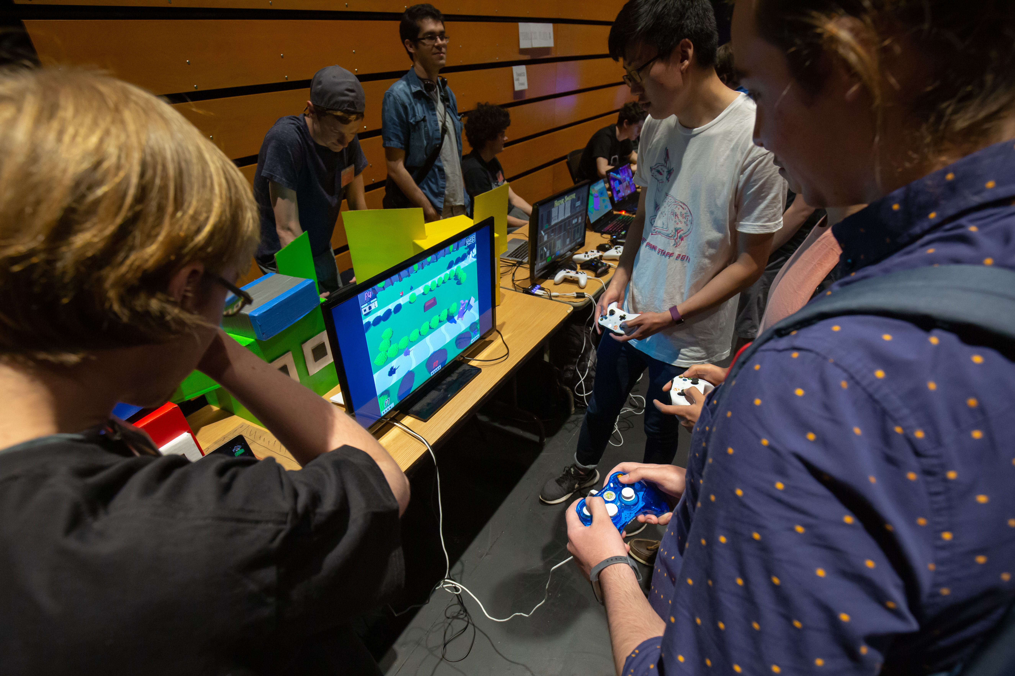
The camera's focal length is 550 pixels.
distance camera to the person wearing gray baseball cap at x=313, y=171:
6.7 feet
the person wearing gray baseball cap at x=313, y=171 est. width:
1.3 feet
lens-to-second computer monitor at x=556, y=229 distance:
7.1 feet
